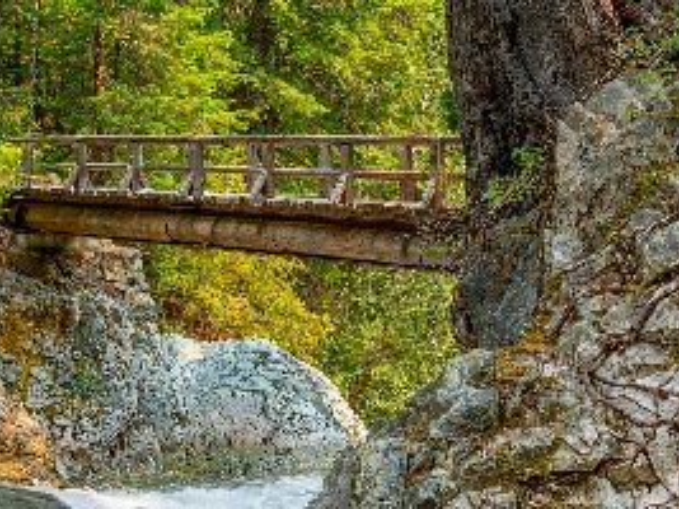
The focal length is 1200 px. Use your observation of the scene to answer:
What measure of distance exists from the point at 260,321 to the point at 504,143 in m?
14.6

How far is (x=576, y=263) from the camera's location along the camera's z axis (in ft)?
17.5

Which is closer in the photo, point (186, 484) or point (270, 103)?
point (186, 484)

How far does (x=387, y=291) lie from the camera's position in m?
23.5

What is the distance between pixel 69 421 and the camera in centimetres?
1569

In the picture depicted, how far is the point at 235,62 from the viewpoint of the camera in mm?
22205

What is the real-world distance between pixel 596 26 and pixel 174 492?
917 cm

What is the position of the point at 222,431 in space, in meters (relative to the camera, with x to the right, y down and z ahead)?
(-1.65, 2.50, 16.93)

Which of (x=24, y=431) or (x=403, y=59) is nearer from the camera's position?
(x=24, y=431)

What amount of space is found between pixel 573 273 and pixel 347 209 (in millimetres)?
7248

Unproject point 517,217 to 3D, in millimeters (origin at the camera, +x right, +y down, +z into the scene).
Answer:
(1017, -211, 6848)

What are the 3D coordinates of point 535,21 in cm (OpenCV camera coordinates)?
(114, -135, 697)

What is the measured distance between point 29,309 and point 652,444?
13635 millimetres

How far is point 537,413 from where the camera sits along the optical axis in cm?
434

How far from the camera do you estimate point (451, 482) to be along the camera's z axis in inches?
167

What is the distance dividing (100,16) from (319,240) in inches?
387

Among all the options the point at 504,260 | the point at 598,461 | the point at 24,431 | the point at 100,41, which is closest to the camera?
the point at 598,461

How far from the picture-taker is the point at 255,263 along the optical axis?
71.2 feet

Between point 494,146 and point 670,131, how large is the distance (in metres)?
1.65

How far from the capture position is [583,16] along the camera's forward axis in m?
6.87

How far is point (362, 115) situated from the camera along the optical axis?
2452cm

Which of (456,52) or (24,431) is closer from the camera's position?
(456,52)

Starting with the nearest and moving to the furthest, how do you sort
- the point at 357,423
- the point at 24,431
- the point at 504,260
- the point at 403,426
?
the point at 403,426 < the point at 504,260 < the point at 24,431 < the point at 357,423
